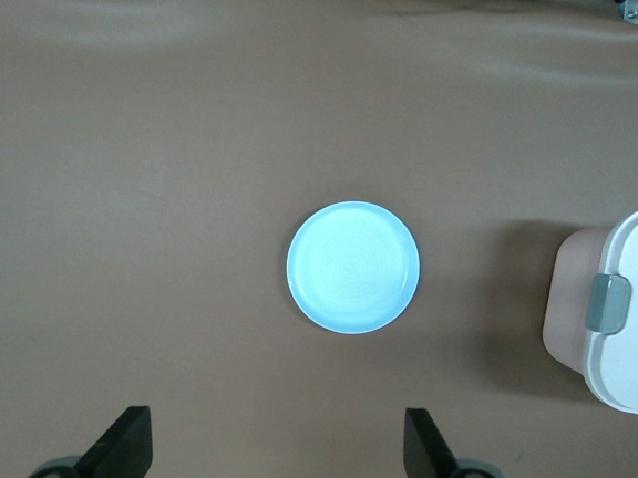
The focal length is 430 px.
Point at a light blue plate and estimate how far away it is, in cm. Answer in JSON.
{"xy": [353, 255], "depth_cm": 61.4}
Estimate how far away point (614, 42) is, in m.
0.603
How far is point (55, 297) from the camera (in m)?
0.616
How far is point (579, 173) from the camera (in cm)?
61.4
